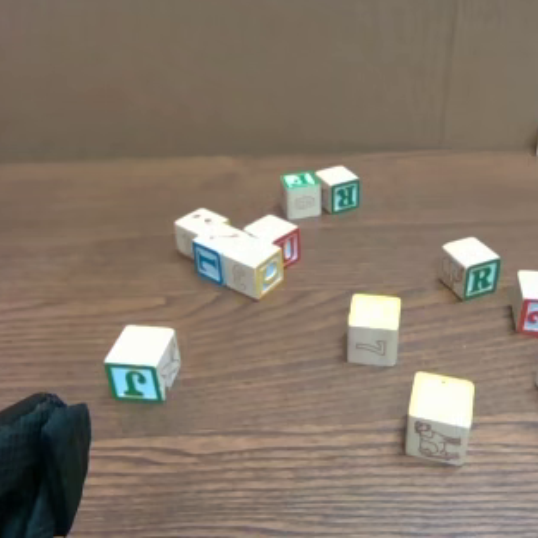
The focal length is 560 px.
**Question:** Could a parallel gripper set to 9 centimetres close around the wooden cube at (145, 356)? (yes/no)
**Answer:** yes

